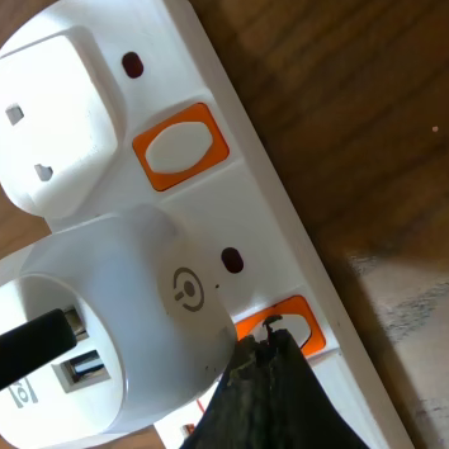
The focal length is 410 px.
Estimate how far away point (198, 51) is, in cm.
10.6
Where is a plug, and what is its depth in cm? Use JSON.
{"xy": [45, 130], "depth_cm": 11.1}
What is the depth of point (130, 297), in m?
0.08
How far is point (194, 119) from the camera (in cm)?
10.3
